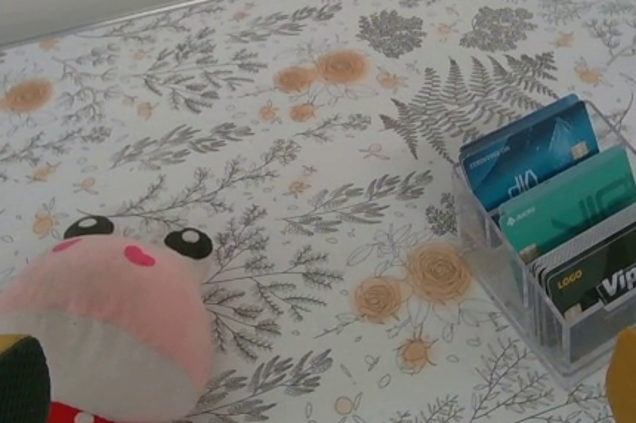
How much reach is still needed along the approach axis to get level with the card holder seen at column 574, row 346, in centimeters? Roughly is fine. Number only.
16
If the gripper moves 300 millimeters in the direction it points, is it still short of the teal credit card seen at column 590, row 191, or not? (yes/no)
No.
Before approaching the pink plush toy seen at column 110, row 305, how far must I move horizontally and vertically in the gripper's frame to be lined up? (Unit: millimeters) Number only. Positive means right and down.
[-98, 111]
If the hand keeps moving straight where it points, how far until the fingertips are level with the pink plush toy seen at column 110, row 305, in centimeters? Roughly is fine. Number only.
14
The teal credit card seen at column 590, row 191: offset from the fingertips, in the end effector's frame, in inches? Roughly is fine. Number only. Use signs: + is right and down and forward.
[6, 4, 8]
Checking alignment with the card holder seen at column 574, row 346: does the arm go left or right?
right
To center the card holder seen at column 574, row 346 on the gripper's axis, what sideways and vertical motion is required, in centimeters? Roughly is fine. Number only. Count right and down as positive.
[13, 15]
